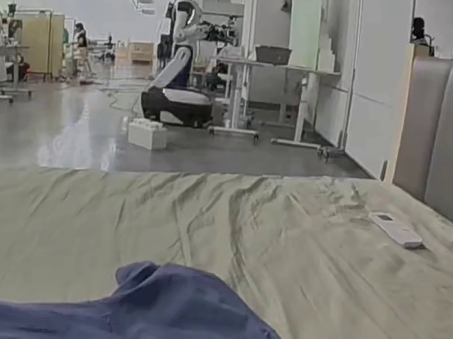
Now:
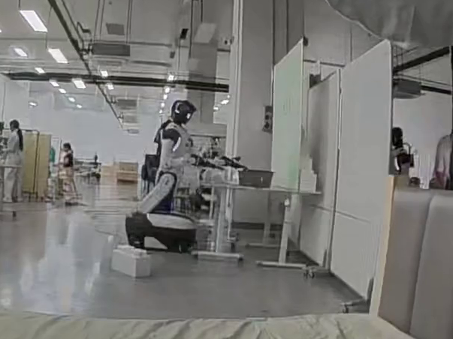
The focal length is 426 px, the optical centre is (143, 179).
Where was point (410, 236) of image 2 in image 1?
[428, 103]
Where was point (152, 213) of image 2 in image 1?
[168, 87]
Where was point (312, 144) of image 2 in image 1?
[331, 25]
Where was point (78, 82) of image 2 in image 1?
out of view
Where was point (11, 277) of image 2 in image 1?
[28, 151]
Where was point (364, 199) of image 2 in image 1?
[382, 80]
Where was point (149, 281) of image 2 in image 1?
[165, 153]
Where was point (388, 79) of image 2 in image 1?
out of view
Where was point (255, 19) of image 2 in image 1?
out of view
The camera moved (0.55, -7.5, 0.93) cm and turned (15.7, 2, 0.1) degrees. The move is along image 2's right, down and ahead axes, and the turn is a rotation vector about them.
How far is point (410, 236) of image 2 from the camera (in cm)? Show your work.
Same point in image 1: (428, 103)
Lens distortion: too large to triangulate
Depth ~ 91.2 cm
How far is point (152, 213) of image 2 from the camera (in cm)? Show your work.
Same point in image 1: (168, 87)
Lens distortion: small
With the camera's turn undone = (168, 87) rotated by (-15.7, -2, -0.1) degrees = (153, 205)
Disparity in y = 205 - 213 = -8 px, too small to triangulate
Depth ~ 443.2 cm
